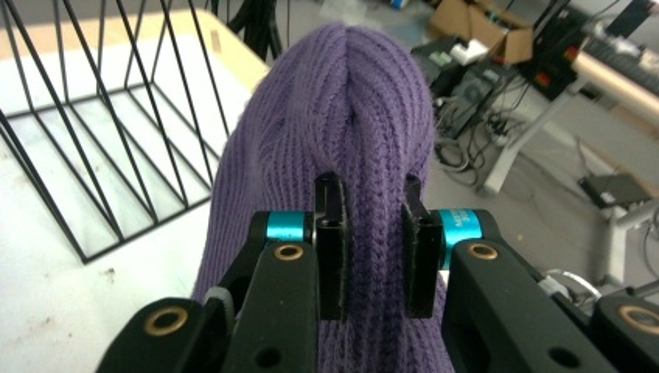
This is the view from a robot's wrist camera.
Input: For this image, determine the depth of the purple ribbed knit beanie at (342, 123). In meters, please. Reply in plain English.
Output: The camera sees the purple ribbed knit beanie at (342, 123) at a depth of 0.084m.
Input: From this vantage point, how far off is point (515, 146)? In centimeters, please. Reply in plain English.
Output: Relative to the camera, point (515, 146) sits at a depth of 165.3cm.
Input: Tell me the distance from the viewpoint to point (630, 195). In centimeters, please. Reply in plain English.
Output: From where the picture was taken, point (630, 195) is about 181.0cm away.
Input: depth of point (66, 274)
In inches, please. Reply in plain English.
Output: Looking through the camera, point (66, 274) is about 10.7in away.
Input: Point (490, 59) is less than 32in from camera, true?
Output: no
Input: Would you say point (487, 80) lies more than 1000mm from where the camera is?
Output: yes
